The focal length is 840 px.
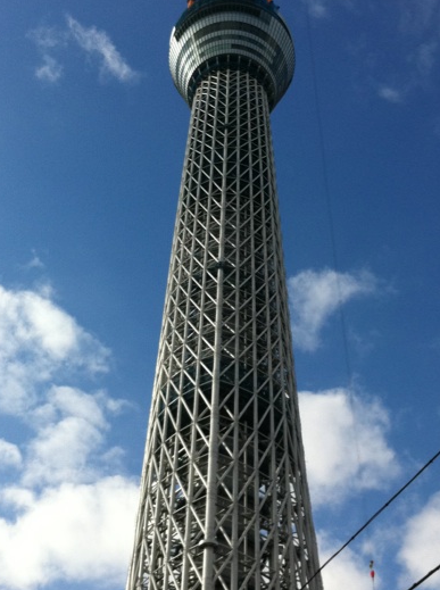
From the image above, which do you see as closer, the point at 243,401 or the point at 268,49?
the point at 243,401

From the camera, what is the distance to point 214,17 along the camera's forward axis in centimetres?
7137

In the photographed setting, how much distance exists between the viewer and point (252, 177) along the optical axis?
61.3 m

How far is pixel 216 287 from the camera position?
5274 centimetres

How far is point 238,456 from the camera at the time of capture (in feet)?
140

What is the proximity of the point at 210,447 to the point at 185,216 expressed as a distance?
21578 millimetres

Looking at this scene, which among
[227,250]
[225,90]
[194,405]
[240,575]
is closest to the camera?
[240,575]

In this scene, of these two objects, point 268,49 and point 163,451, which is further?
point 268,49

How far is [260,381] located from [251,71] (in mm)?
33043

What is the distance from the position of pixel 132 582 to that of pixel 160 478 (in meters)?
5.58

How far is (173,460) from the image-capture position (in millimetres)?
44514

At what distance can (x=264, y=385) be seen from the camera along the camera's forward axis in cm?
4729

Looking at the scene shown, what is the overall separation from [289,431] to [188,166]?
83.0 ft

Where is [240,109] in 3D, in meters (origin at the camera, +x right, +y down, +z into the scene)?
(1.63, -14.72, 67.05)

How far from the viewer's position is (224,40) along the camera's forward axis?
70785mm

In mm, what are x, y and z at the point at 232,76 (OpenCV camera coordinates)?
(1050, -18154, 70296)

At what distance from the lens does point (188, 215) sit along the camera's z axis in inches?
2338

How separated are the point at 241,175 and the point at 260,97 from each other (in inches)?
449

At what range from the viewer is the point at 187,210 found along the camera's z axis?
196 feet

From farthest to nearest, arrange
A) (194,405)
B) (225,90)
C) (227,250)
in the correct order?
(225,90) → (227,250) → (194,405)

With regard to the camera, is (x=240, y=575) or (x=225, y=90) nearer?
(x=240, y=575)

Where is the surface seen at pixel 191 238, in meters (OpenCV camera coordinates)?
(-1.94, -3.89, 57.61)

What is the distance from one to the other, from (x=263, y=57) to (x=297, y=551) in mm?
44237
